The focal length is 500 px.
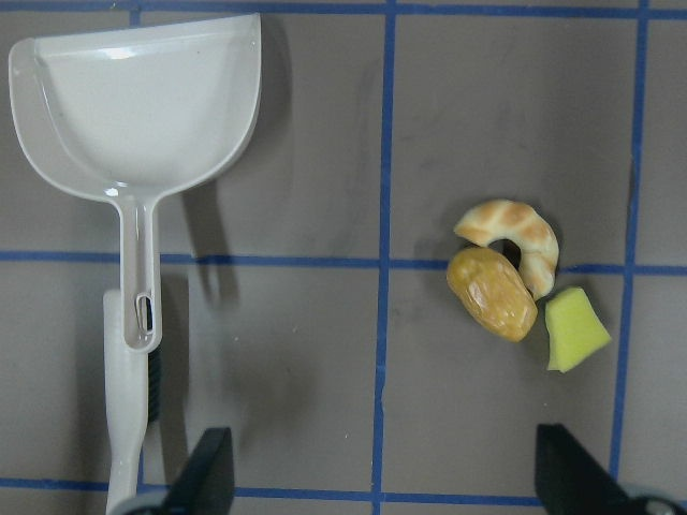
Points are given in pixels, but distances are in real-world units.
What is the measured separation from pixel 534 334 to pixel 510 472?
142mm

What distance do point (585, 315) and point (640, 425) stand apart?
13.6cm

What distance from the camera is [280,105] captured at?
472 mm

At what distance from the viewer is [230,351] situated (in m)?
0.491

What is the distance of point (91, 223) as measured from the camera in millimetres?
484

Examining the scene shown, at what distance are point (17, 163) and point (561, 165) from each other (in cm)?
52.3

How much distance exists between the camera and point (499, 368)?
0.489m

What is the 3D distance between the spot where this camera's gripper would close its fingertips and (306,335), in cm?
33.2

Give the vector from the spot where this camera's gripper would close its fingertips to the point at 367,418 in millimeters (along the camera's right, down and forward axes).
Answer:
(10, 101, 334)

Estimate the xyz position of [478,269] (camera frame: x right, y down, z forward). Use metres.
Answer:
(0.116, 0.009, 0.435)

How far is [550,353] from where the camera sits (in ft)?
1.540

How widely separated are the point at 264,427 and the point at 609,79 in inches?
18.53

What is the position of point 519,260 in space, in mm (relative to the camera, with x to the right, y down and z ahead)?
(166, 1, 476)

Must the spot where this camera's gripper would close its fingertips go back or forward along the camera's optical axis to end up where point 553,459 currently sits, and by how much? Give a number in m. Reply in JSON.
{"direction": "back", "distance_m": 0.027}

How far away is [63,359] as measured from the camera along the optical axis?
0.496 meters

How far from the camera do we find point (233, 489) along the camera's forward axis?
14.7 centimetres

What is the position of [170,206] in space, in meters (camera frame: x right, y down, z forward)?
(-0.169, -0.051, 0.481)

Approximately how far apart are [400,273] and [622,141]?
243 mm

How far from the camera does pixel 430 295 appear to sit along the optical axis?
19.05 inches

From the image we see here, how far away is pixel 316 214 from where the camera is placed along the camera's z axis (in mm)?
479

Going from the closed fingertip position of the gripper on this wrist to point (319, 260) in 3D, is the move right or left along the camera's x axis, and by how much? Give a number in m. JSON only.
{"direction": "left", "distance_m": 0.037}

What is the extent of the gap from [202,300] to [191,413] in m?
0.115
